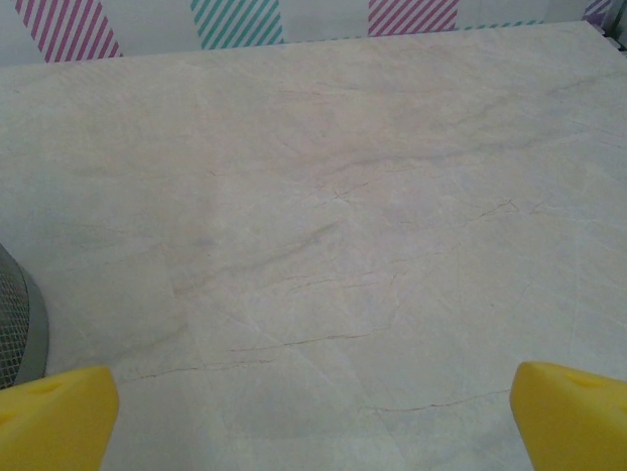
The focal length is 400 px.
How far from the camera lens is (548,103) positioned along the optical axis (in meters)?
0.29

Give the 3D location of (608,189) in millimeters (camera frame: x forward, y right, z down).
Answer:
(230, 171, -27)

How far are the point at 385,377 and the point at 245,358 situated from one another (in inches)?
2.45

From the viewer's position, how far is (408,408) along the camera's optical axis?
0.16 metres

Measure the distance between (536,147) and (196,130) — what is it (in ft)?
0.79

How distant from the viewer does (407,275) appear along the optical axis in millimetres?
201

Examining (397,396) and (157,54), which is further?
(157,54)

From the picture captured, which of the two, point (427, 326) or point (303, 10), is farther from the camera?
point (303, 10)

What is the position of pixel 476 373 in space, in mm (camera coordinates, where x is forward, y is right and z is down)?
(166, 68, 58)

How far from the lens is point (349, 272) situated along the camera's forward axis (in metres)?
0.20

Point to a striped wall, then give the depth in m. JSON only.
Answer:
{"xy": [231, 13], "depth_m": 0.391}

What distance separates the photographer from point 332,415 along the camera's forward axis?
0.522 ft

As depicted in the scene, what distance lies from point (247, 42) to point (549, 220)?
338 mm

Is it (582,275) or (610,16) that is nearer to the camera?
(582,275)

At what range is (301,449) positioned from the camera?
15.2 cm

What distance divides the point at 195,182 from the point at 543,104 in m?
0.26

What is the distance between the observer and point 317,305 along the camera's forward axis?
0.19 meters

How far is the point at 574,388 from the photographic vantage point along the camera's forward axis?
0.07m
